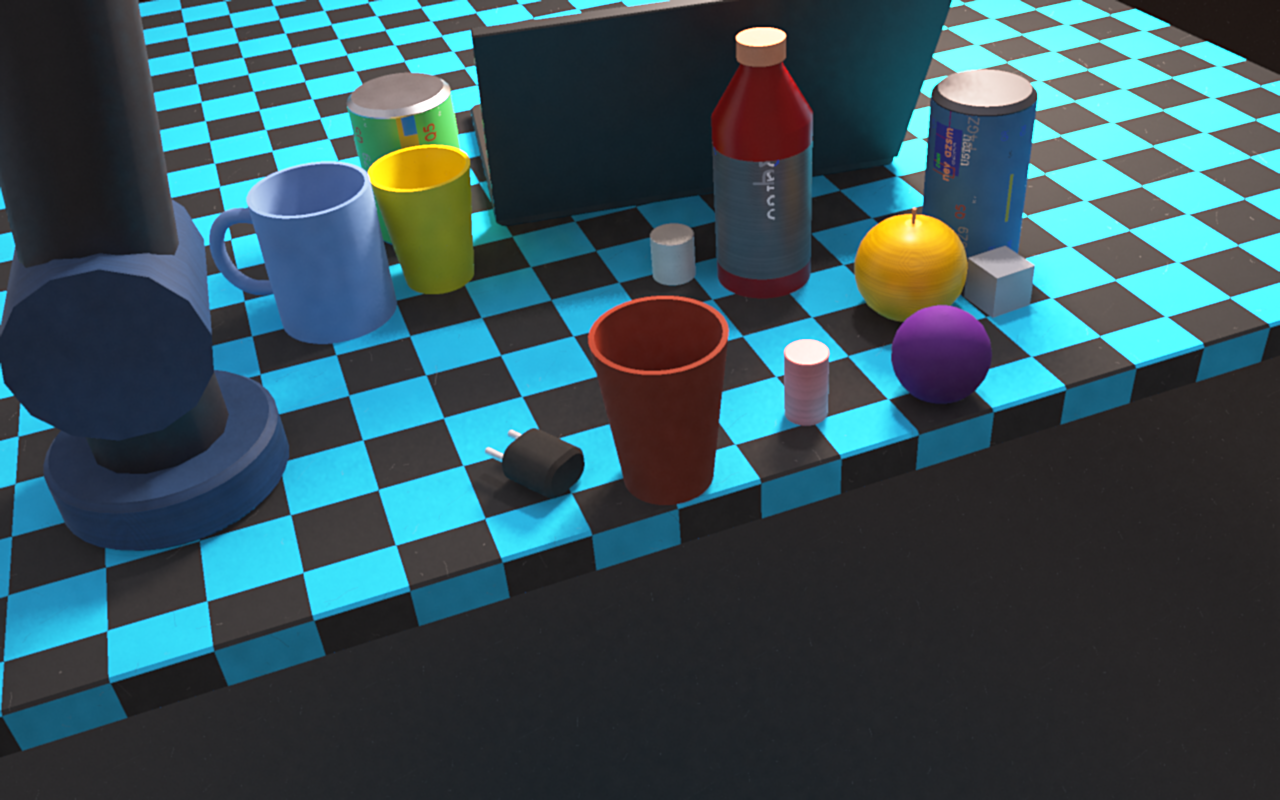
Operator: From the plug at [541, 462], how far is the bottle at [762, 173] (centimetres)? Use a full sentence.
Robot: The distance of the plug at [541, 462] from the bottle at [762, 173] is about 24.3 cm.
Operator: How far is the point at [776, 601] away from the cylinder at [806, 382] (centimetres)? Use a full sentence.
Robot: The actual distance between the point at [776, 601] and the cylinder at [806, 382] is close to 109.9 cm.
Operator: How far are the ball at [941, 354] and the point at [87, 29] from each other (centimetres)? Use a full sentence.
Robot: The estimated distance from the point at [87, 29] to the ball at [941, 354] is 45.6 cm.
